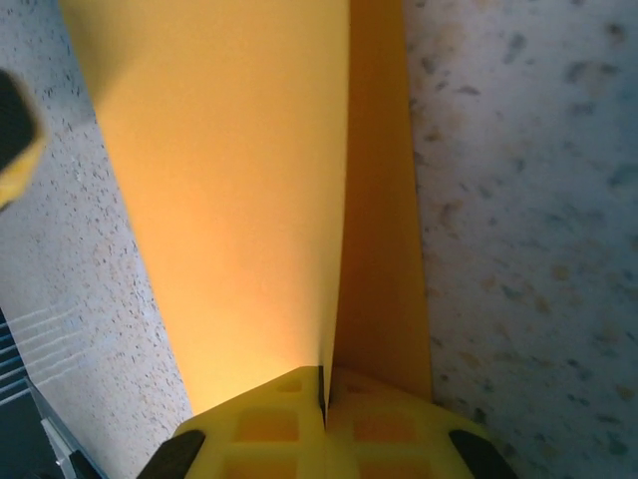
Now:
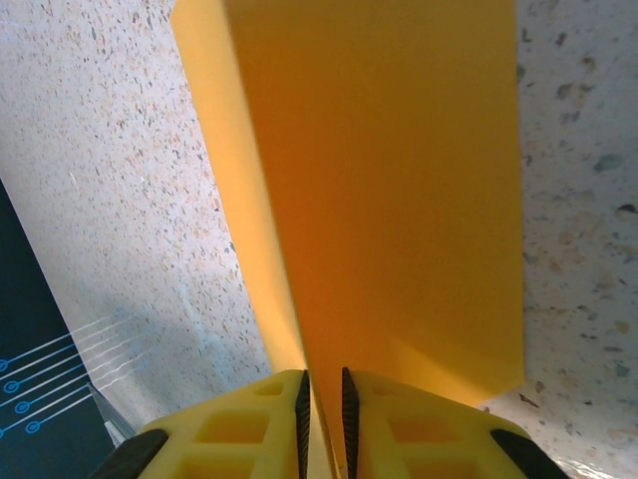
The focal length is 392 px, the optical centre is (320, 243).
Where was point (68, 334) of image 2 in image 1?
[5, 323]
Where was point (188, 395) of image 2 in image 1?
[122, 404]
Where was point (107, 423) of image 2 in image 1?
[44, 421]
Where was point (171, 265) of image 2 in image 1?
[103, 260]
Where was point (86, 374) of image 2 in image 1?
[23, 368]
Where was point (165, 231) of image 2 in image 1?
[97, 220]
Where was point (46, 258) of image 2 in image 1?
out of view
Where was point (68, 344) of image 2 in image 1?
[4, 335]
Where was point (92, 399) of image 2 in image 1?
[29, 394]
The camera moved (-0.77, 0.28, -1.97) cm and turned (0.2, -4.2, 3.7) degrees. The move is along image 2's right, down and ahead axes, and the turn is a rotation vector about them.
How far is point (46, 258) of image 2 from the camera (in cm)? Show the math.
In image 1: out of view, so can't triangulate
Depth ≈ 48.7 cm
